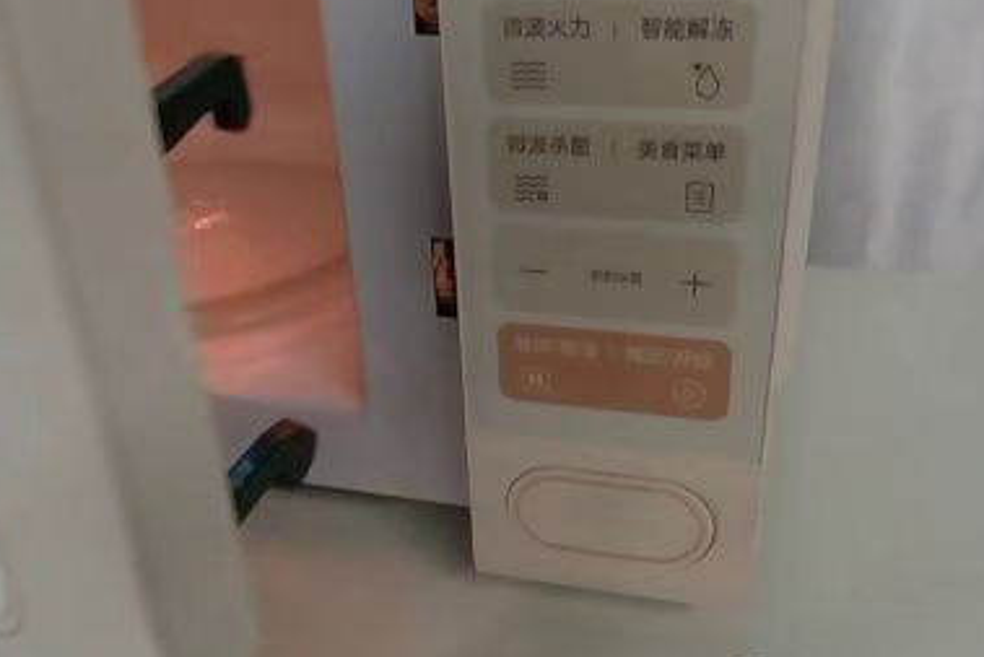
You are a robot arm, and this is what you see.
Tip to tip, the button at (572, 510) measures about 5.6 cm.
The distance from the camera to the button at (572, 510) is 28.1 cm.
